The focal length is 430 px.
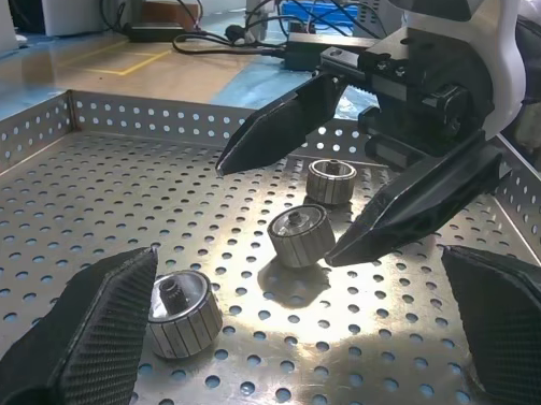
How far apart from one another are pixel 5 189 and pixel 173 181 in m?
0.124

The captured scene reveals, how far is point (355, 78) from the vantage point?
0.209 m

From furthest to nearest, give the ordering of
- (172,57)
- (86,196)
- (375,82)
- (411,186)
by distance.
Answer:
(172,57) > (86,196) > (375,82) > (411,186)

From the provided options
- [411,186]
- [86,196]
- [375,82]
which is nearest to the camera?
[411,186]

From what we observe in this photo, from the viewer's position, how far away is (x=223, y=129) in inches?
15.94

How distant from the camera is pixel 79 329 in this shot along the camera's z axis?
0.063m

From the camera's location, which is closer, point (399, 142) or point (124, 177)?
point (399, 142)

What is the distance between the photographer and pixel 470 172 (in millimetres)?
161

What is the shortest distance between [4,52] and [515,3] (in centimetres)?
72.9

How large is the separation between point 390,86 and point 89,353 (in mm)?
171

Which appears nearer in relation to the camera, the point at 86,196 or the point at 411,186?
the point at 411,186

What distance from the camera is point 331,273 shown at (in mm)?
241

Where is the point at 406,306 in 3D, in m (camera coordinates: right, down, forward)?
(0.069, 0.054, 0.216)

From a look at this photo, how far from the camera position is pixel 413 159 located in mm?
199

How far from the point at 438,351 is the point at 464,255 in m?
0.117

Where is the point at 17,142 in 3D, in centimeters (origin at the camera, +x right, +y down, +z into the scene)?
(-21.0, -5.0, 34.5)

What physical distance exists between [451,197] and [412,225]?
0.059ft

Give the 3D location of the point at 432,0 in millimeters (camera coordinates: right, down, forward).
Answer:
(62, -78, 167)

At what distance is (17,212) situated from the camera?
28.4cm

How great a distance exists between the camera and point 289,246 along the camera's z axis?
238 millimetres

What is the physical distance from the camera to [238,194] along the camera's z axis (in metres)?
0.322

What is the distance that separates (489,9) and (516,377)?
155mm

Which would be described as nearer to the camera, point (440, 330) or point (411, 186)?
point (411, 186)
